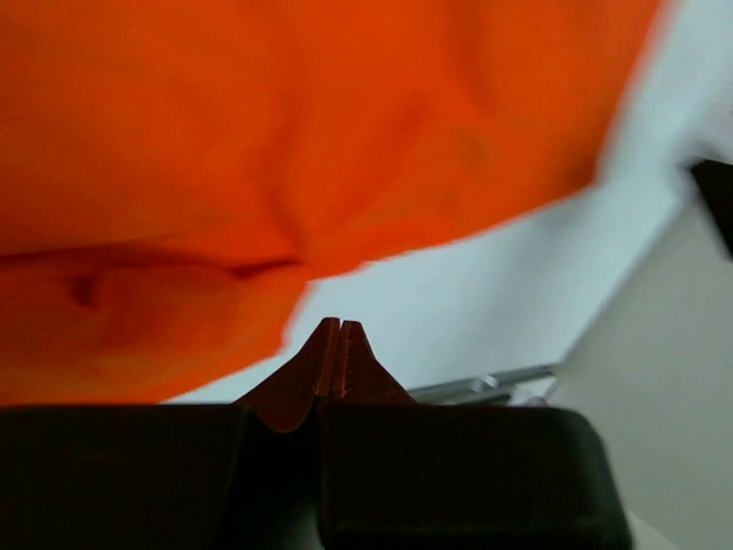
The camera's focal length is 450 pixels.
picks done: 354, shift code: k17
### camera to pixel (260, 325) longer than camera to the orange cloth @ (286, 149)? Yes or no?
Yes

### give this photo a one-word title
closeup

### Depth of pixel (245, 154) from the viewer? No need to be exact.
20 cm

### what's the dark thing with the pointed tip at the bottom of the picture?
the gripper's jaws

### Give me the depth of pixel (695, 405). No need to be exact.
68 cm

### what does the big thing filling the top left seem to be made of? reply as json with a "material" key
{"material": "fabric"}

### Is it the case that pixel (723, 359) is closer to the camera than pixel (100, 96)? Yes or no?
No

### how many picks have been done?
354 picks have been done.

